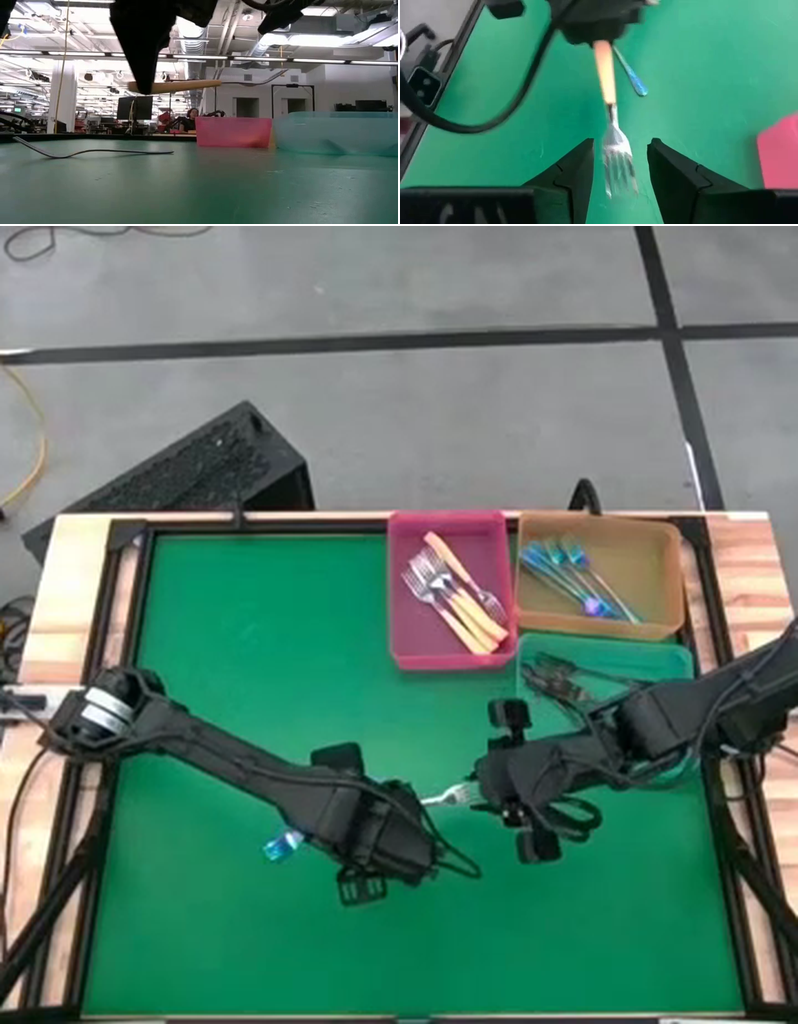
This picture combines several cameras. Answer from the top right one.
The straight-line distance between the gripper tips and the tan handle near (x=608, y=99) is 4.4 in.
